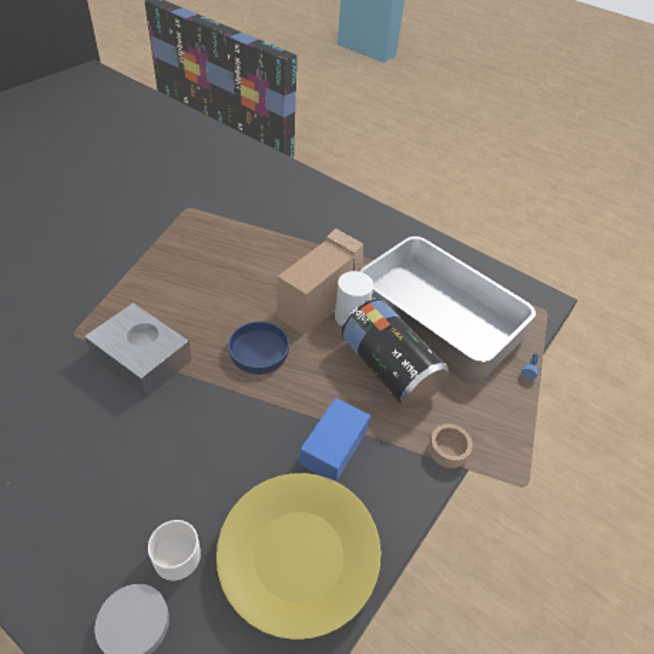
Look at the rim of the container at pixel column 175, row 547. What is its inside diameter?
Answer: about 3.9 cm
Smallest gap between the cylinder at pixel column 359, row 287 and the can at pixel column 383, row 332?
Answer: about 1.1 cm
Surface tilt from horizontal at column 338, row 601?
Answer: about 28°
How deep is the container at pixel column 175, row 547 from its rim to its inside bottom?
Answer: about 2.7 cm
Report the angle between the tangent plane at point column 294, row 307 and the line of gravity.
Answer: about 0°
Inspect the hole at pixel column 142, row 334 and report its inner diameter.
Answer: about 3.4 cm
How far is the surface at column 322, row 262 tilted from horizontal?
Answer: about 0°
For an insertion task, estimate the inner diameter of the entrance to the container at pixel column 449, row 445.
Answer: about 3.4 cm
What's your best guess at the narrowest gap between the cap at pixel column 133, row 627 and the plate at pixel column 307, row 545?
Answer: about 4.6 cm
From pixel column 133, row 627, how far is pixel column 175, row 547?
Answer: about 7.2 cm
